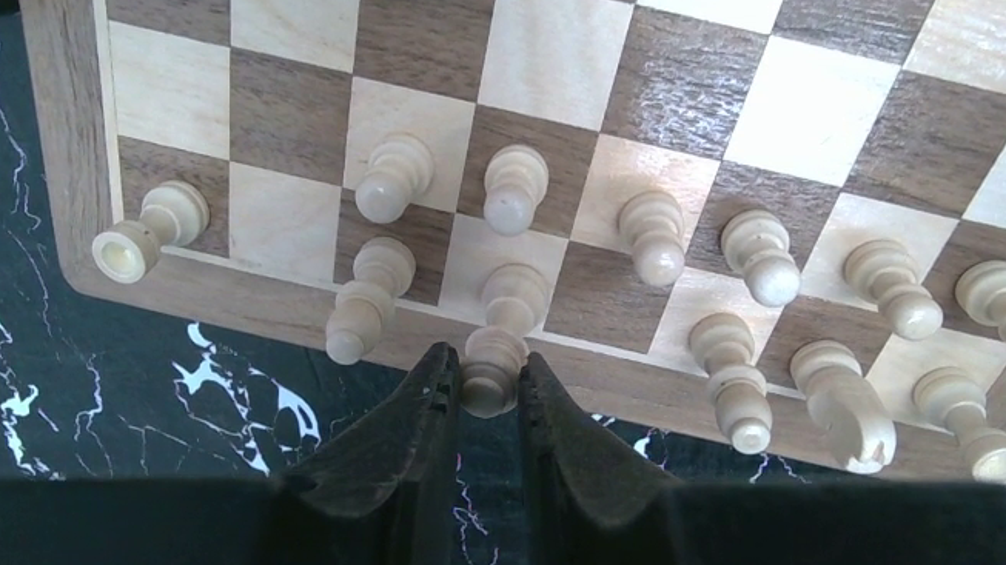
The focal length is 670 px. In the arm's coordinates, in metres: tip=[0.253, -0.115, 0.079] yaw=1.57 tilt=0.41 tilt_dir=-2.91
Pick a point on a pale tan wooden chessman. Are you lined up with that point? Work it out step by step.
Pale tan wooden chessman: at (510, 313)
Where the gripper would land: (497, 314)
Error right in the picture ≈ 0.003 m
Error up in the picture ≈ 0.000 m
Picture right, in the arm's axes = (cos(yaw), sin(yaw)) = (cos(1.57), sin(1.57)) = (0.001, 1.000)
Picture up, in the arm's axes = (-sin(yaw), cos(yaw)) = (-1.000, 0.001)
Move = error right · picture right + error up · picture up = 0.003 · (0.001, 1.000) + 0.000 · (-1.000, 0.001) = (0.000, 0.003) m
Target = tip + move = (0.253, -0.115) + (0.000, 0.003) = (0.253, -0.112) m
Length of the move = √(0.000² + 0.003²) = 0.003 m
Lined up (within 0.02 m)? 0.003 < 0.02, so yes
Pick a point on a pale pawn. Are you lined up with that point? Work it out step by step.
Pale pawn: at (516, 187)
Where the gripper would land: (497, 314)
Error right in the picture ≈ 0.005 m
Error up in the picture ≈ 0.036 m
Picture right, in the arm's axes = (cos(yaw), sin(yaw)) = (cos(1.57), sin(1.57)) = (0.001, 1.000)
Picture up, in the arm's axes = (-sin(yaw), cos(yaw)) = (-1.000, 0.001)
Move = error right · picture right + error up · picture up = 0.005 · (0.001, 1.000) + 0.036 · (-1.000, 0.001) = (-0.036, 0.005) m
Target = tip + move = (0.253, -0.115) + (-0.036, 0.005) = (0.217, -0.110) m
Length of the move = √((-0.036)² + 0.005²) = 0.036 m
Lined up (within 0.02 m)? 0.036 ≥ 0.02, so no
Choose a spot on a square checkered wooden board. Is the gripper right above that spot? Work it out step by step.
Square checkered wooden board: at (65, 140)
Where the gripper would land: (497, 314)
Error right in the picture ≈ -0.118 m
Error up in the picture ≈ 0.037 m
Picture right, in the arm's axes = (cos(yaw), sin(yaw)) = (cos(1.57), sin(1.57)) = (0.001, 1.000)
Picture up, in the arm's axes = (-sin(yaw), cos(yaw)) = (-1.000, 0.001)
Move = error right · picture right + error up · picture up = -0.118 · (0.001, 1.000) + 0.037 · (-1.000, 0.001) = (-0.037, -0.118) m
Target = tip + move = (0.253, -0.115) + (-0.037, -0.118) = (0.216, -0.233) m
Length of the move = √((-0.037)² + (-0.118)²) = 0.124 m
Lined up (within 0.02 m)? 0.124 ≥ 0.02, so no
